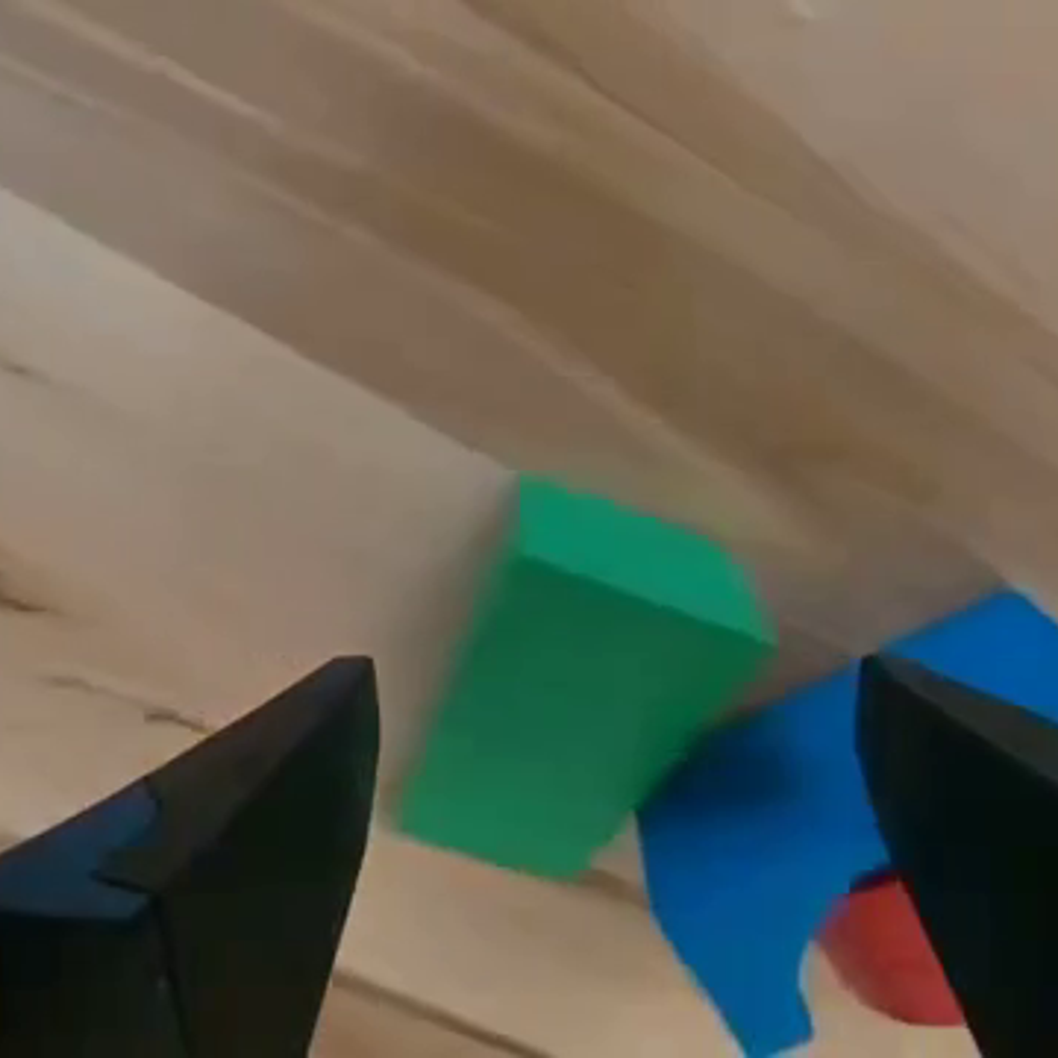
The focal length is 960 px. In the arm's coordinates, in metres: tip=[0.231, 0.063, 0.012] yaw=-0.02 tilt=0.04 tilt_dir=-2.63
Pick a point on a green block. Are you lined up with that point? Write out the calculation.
Green block: pixel (621, 636)
Spot straight below the gripper: (627, 654)
Gap right in the picture ≈ -0.001 m
Gap up in the picture ≈ 0.003 m
Picture right, in the arm's axes = (cos(yaw), sin(yaw)) = (cos(-0.02), sin(-0.02)) = (1.000, -0.020)
Picture up, in the arm's axes = (-sin(yaw), cos(yaw)) = (0.020, 1.000)
Move = gap right · picture right + gap up · picture up = -0.001 · (1.000, -0.020) + 0.003 · (0.020, 1.000) = (-0.001, 0.003) m
New position = tip + move = (0.231, 0.063) + (-0.001, 0.003) = (0.230, 0.066) m
Distance to move = √((-0.001)² + 0.003²) = 0.003 m
Lined up (within 0.02 m)? 0.003 < 0.02, so yes
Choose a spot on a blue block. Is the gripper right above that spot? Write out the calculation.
Blue block: pixel (759, 827)
Spot straight below the gripper: (627, 654)
Gap right in the picture ≈ 0.017 m
Gap up in the picture ≈ -0.021 m
Picture right, in the arm's axes = (cos(yaw), sin(yaw)) = (cos(-0.02), sin(-0.02)) = (1.000, -0.020)
Picture up, in the arm's axes = (-sin(yaw), cos(yaw)) = (0.020, 1.000)
Move = gap right · picture right + gap up · picture up = 0.017 · (1.000, -0.020) + (-0.021) · (0.020, 1.000) = (0.017, -0.021) m
New position = tip + move = (0.231, 0.063) + (0.017, -0.021) = (0.248, 0.042) m
Distance to move = √(0.017² + (-0.021)²) = 0.027 m
Lined up (within 0.02 m)? 0.027 ≥ 0.02, so no
